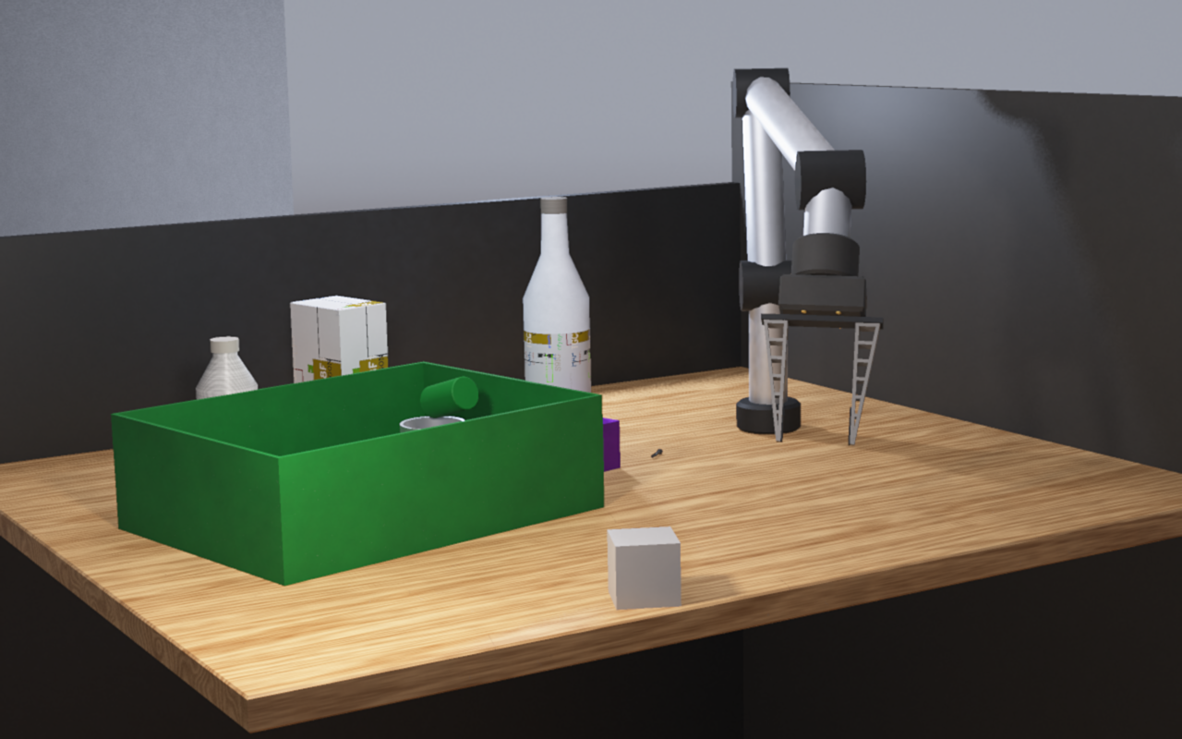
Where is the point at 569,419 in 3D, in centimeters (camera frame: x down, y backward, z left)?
(5.1, -205.6, 2.2)

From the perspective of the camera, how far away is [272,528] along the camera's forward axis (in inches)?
72.48

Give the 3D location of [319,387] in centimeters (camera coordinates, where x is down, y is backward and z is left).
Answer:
(2.0, -220.2, 29.6)

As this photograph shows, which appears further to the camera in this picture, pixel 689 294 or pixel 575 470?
pixel 689 294

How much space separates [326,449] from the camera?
1.854 m

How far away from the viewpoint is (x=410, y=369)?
7.494 ft

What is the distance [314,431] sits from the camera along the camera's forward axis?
7.231 ft

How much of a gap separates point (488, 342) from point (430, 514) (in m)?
0.759

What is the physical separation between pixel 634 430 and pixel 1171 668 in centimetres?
68.9

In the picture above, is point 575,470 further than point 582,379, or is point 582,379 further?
point 582,379

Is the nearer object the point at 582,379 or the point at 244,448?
the point at 244,448

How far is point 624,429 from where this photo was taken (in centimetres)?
249.4

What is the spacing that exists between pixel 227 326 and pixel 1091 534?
3.579 feet

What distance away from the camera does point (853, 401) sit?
1.976 m

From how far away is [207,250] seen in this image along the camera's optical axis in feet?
8.083

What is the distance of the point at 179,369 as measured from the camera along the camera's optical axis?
2467mm

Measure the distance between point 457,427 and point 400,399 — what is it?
1.098ft
